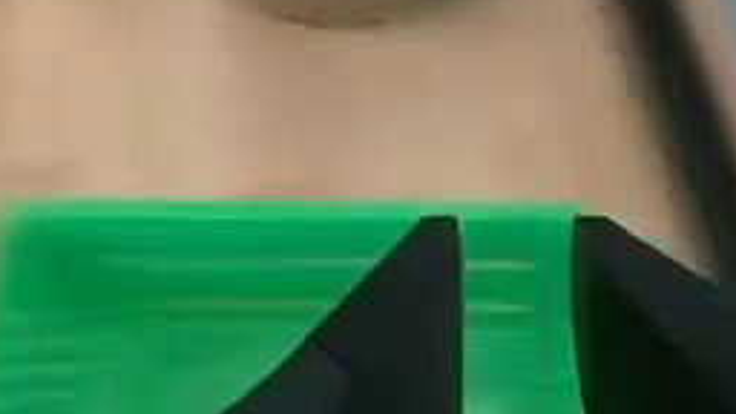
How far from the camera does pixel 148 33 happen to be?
0.340 metres

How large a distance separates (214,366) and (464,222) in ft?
0.291

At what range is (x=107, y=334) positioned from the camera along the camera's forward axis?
27.3 cm

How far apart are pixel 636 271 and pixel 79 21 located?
11.79 inches

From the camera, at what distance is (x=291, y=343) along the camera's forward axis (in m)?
0.279

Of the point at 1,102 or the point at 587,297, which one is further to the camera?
the point at 1,102

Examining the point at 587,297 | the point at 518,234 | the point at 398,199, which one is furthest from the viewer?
the point at 398,199

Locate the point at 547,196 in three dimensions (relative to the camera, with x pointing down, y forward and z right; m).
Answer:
(-0.004, 0.294, 0.058)

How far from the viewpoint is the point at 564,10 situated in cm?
32.2

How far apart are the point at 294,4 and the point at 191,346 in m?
0.124

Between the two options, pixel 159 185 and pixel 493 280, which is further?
pixel 159 185

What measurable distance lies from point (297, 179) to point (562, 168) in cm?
8.7

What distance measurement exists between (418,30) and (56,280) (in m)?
0.148

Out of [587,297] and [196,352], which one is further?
[196,352]

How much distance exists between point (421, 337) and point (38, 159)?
27.5cm

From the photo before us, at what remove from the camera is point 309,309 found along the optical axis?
28.0cm

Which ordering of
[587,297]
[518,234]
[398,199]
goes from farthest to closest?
[398,199]
[518,234]
[587,297]

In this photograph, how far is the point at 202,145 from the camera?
0.317 meters

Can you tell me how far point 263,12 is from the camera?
1.108ft

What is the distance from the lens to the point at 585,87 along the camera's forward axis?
308mm

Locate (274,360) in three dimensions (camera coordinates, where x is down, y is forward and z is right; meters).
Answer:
(0.044, 0.277, -0.026)

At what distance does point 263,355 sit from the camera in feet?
0.910

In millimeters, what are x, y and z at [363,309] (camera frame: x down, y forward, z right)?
(8, 78, 0)
